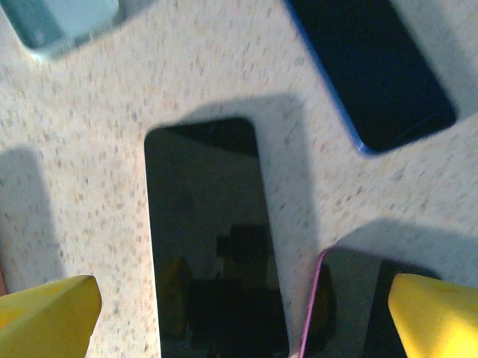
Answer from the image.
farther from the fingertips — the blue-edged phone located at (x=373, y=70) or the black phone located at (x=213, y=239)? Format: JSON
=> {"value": "blue-edged phone"}
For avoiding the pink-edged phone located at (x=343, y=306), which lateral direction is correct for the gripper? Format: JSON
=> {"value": "left"}
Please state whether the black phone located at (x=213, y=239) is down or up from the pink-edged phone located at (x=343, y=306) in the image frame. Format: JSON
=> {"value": "up"}
